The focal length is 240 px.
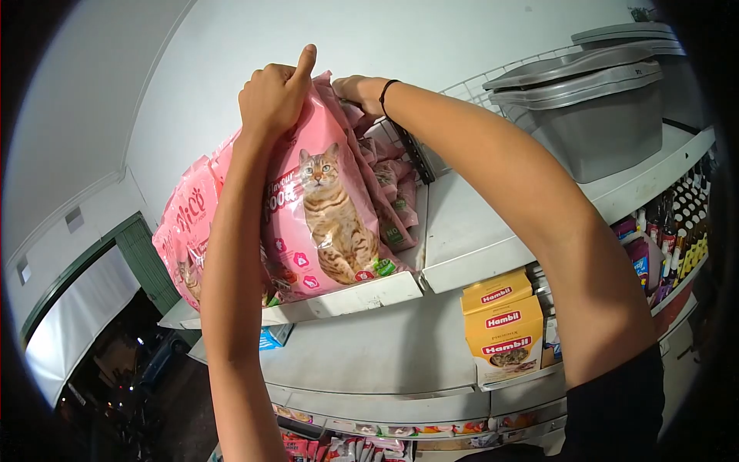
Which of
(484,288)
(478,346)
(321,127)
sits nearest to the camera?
(321,127)

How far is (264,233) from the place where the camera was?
0.270 metres

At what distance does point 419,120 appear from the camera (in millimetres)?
215

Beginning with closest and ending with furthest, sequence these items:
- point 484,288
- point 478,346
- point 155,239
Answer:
1. point 478,346
2. point 484,288
3. point 155,239

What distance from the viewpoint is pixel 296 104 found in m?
0.237

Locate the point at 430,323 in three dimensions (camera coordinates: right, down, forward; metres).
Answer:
(0.164, 0.242, 0.542)

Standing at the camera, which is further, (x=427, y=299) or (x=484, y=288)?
(x=427, y=299)

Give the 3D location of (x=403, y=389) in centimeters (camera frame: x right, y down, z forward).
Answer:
(8.4, 35.1, 41.9)

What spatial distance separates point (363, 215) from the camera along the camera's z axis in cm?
24.9

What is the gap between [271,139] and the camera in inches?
9.27

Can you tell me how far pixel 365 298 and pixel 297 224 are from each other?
116 millimetres

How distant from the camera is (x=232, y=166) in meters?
0.228

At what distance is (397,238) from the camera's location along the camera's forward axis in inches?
11.85

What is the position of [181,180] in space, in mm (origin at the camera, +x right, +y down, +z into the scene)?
(-306, -78, 303)

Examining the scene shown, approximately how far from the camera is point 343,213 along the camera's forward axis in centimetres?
24.4

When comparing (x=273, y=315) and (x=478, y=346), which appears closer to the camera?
(x=478, y=346)

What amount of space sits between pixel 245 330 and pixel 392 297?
0.568ft

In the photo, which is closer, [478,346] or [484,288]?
[478,346]

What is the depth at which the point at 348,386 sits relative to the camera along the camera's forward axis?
49.1cm

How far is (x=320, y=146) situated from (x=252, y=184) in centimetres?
8.4

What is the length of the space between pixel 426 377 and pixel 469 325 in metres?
0.234

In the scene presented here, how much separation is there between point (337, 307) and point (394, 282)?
89 mm

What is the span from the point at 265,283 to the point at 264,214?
0.412ft
